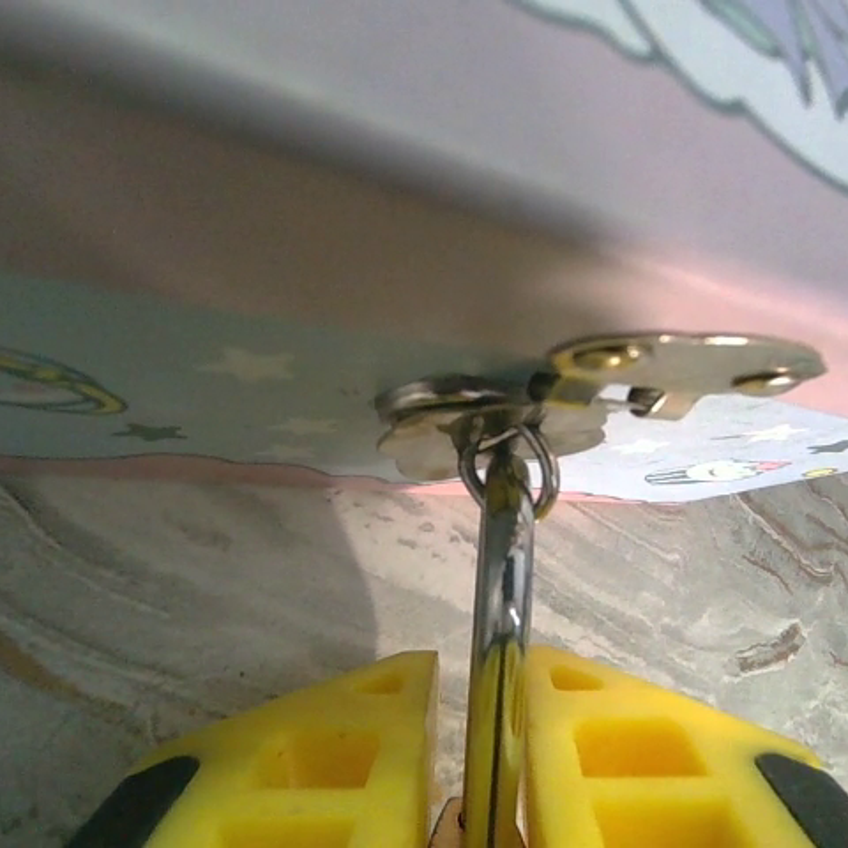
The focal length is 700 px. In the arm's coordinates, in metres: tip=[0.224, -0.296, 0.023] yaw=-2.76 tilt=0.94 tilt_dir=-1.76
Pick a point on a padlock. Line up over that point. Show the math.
Padlock: pixel (500, 585)
Spot straight below the gripper: (430, 682)
Gap right in the picture: about -0.013 m, after correcting for the viewing angle (in raw pixels, the point is right of the landing spot)
Gap up in the picture: about 0.012 m
Picture right, in the arm's axes = (cos(yaw), sin(yaw)) = (cos(-2.76), sin(-2.76)) = (-0.928, -0.372)
Picture up, in the arm's axes = (-sin(yaw), cos(yaw)) = (0.372, -0.928)
Move = gap right * picture right + gap up * picture up = -0.013 * (-0.928, -0.372) + 0.012 * (0.372, -0.928) = (0.017, -0.006) m
New position = tip + move = (0.224, -0.296) + (0.017, -0.006) = (0.241, -0.302) m
Distance to move = sqrt(0.017^2 + (-0.006)^2) = 0.018 m
Already lined up (within 0.02 m)? 0.018 < 0.02, so yes
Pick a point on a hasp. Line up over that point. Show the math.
Hasp: pixel (594, 375)
Spot straight below the gripper: (430, 682)
Gap right in the picture: about -0.024 m, after correcting for the viewing angle (in raw pixels, the point is right of the landing spot)
Gap up in the picture: about 0.024 m
Picture right, in the arm's axes = (cos(yaw), sin(yaw)) = (cos(-2.76), sin(-2.76)) = (-0.928, -0.372)
Picture up, in the arm's axes = (-sin(yaw), cos(yaw)) = (0.372, -0.928)
Move = gap right * picture right + gap up * picture up = -0.024 * (-0.928, -0.372) + 0.024 * (0.372, -0.928) = (0.031, -0.013) m
New position = tip + move = (0.224, -0.296) + (0.031, -0.013) = (0.255, -0.309) m
Distance to move = sqrt(0.031^2 + (-0.013)^2) = 0.034 m
Already lined up (within 0.02 m)? 0.034 >= 0.02, so no
